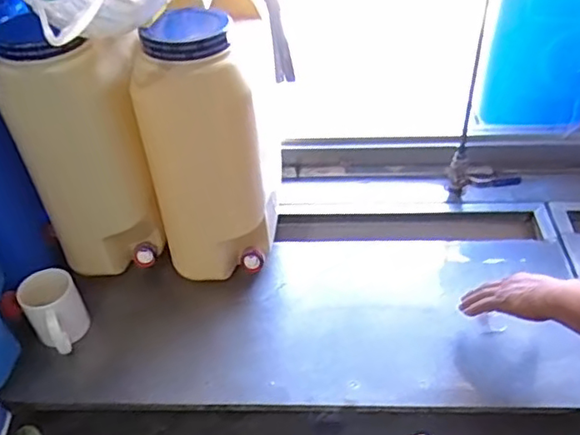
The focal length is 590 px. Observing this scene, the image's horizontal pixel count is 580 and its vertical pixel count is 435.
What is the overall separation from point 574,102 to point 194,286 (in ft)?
2.696

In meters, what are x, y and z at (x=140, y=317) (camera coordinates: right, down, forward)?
(-0.258, 0.174, 1.025)

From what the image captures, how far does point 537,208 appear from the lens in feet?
3.755

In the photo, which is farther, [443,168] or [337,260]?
[443,168]

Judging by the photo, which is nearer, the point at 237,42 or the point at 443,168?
the point at 237,42

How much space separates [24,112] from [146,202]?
0.756ft

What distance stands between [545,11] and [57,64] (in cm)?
89.1

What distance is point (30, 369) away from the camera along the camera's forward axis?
920mm

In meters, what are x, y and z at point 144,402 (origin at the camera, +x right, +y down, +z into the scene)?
(-0.215, 0.273, 0.873)

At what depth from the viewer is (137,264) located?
3.457ft

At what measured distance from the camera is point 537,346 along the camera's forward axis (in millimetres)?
924

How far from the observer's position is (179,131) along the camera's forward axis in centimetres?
82.0

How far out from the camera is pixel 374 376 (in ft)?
2.851

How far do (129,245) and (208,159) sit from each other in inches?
11.72

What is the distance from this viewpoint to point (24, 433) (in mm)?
783

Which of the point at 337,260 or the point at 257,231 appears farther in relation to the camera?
the point at 337,260

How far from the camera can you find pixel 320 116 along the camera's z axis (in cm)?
166.9

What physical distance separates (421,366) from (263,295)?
30.4cm

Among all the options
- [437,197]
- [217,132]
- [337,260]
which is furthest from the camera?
[437,197]

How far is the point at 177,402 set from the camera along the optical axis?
87.4cm

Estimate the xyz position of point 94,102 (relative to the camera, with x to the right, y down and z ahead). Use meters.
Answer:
(-0.277, -0.164, 0.855)

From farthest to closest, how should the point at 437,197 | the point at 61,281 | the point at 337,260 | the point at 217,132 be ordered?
the point at 437,197 → the point at 337,260 → the point at 61,281 → the point at 217,132

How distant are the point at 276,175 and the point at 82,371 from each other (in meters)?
0.490
